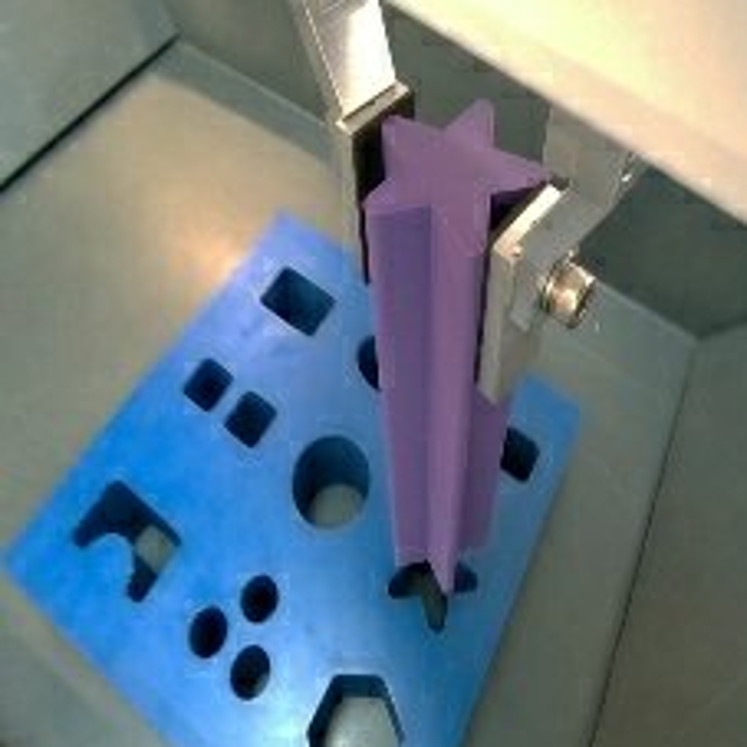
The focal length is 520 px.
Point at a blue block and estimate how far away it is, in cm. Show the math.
Position in the image: (199, 521)
Edges: (136, 394), (485, 673)
Size in pixels = sqrt((485 - 136)^2 + (673 - 394)^2) = 447 px
Actual size ≈ 22.9 cm
Distance from the camera = focal length * actual size / size in pixels = 520 * 22.9 / 447 = 26.6 cm
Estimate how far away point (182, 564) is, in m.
0.263
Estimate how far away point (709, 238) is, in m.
0.363
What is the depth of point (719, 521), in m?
0.292
